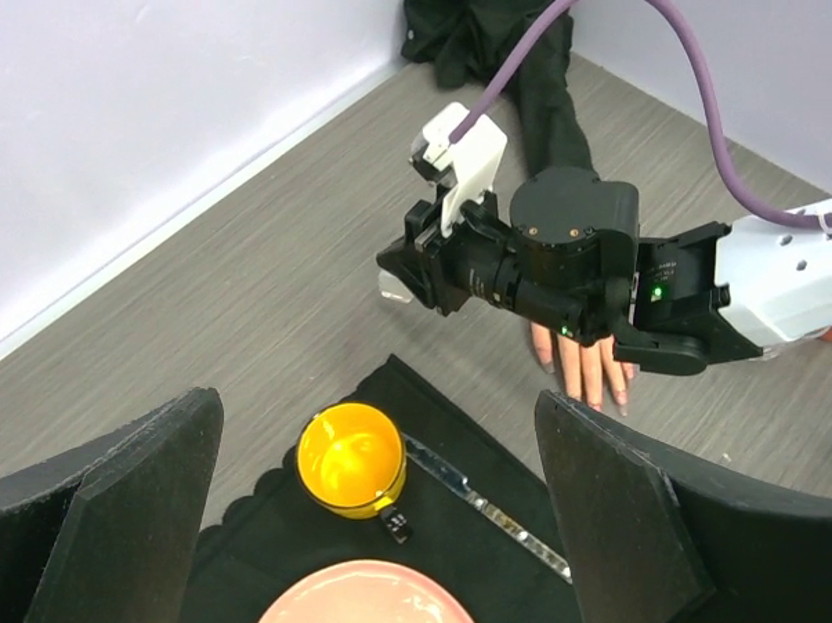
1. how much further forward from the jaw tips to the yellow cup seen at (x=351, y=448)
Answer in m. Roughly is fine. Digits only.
0.16
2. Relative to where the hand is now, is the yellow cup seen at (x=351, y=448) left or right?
left
